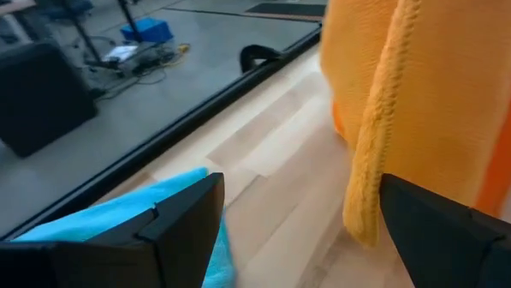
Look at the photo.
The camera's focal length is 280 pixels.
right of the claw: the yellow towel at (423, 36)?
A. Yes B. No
A
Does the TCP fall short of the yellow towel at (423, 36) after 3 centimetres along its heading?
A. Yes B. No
B
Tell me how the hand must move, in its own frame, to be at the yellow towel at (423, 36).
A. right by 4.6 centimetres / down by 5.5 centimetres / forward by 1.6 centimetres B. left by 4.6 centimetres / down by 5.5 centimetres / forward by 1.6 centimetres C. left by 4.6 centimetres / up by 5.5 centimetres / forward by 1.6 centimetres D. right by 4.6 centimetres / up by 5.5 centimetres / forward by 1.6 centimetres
D
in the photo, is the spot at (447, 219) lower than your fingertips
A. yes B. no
A
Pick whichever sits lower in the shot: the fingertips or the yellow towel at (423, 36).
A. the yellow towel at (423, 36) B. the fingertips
B
